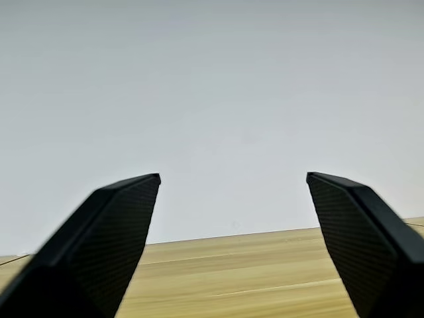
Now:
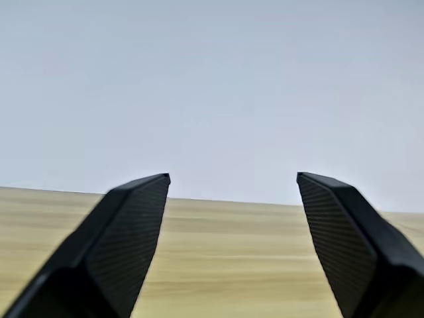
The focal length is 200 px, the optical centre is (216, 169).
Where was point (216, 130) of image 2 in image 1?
[213, 161]
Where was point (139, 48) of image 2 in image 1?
[133, 106]
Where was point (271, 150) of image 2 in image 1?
[271, 170]
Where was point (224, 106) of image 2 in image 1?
[217, 139]
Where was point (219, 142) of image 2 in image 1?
[218, 172]
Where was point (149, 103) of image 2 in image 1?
[148, 150]
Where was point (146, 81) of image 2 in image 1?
[143, 131]
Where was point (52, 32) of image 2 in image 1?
[60, 108]
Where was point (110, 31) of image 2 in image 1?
[108, 98]
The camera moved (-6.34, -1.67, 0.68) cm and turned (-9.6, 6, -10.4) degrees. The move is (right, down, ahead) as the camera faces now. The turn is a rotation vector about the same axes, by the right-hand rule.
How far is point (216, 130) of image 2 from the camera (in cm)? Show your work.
In image 1: (213, 161)
Lens distortion: small
With the camera's turn undone = (213, 161) rotated by (9.6, -6, 10.4) degrees = (196, 125)
Shift in x = 196 - 216 = -20 px
Pixels from centre = 196 - 216 = -20 px
Depth = (focal length * move right - pixels from centre * move ahead) / shift = (200 * (-6.34) - (-20) * 0.68) / (-20) = (-1268 - (-13.6)) / (-20) = -1254.4 / (-20) = 62.7 cm
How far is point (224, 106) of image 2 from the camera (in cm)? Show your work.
In image 1: (217, 139)
Lens distortion: small
With the camera's turn undone = (217, 139) rotated by (9.6, -6, 10.4) degrees = (204, 102)
Shift in x = 204 - 224 = -20 px
Pixels from centre = 204 - 216 = -12 px
Depth = (focal length * move right - pixels from centre * move ahead) / shift = (200 * (-6.34) - (-12) * 0.68) / (-20) = (-1268 - (-8.16)) / (-20) = -1259.84 / (-20) = 63.0 cm
